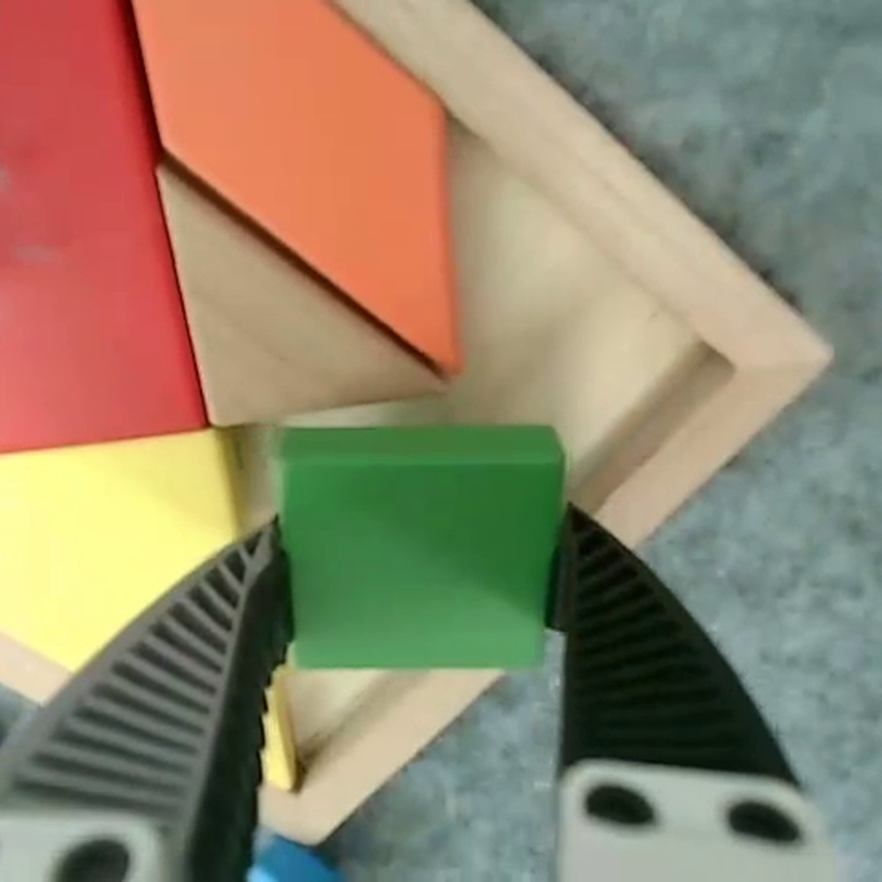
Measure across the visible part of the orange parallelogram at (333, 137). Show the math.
True size: about 2.6 cm
Endpoints: (260, 229), (394, 62)
Size in pixels = sqrt((394 - 260)^2 + (229 - 62)^2) = 214 px
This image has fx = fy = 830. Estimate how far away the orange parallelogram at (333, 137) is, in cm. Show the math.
Depth = focal length * true size / size in pixels = 830 * 2.6 / 214 = 10.1 cm
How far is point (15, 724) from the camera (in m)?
0.15
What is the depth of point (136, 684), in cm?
9.0
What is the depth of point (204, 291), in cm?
11.1
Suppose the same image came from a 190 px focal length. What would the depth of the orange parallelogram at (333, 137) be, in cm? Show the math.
Depth = focal length * true size / size in pixels = 190 * 2.6 / 214 = 2.3 cm
